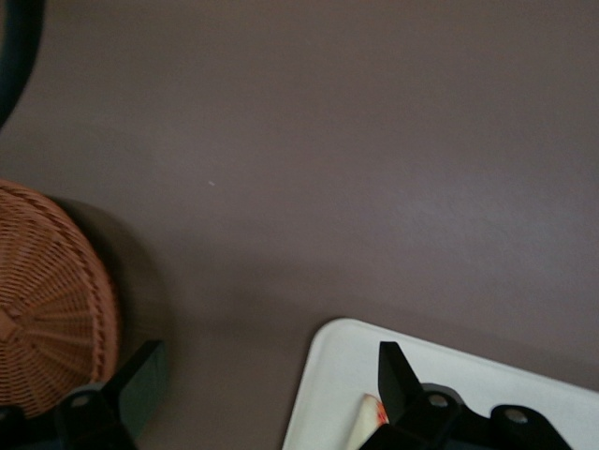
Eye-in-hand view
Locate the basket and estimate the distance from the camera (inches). (x=52, y=300), 14.2 inches
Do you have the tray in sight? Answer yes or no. yes
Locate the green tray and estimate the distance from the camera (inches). I can't tell, because I don't see any green tray.
